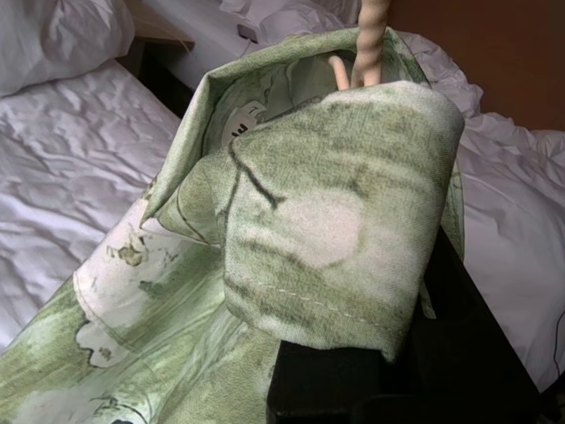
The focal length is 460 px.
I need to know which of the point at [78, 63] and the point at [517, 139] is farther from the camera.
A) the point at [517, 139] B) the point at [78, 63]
A) the point at [517, 139]
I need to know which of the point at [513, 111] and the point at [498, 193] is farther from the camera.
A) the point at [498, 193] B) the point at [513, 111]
B) the point at [513, 111]
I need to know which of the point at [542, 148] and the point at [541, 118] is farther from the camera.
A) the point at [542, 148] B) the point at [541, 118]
B) the point at [541, 118]
